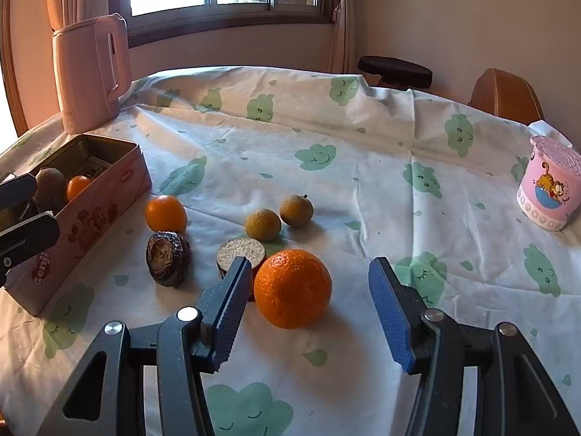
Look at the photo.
Q: What distance separates the dark stool near column 403, row 75 from the pink kettle near column 95, row 75, in centimetres?
A: ~185.7 centimeters
Q: Determine whether the brown fruit near column 297, row 208 is narrower than 1 centimeter. True or false?
A: False
Q: What's the camera's distance to the pink kettle near column 95, row 75, in centimetres?
A: ~33.2 centimeters
Q: Measure how far the orange near column 292, row 286 and the brown fruit near column 297, row 208 are from each other. [centimetres]
A: ~8.1 centimeters
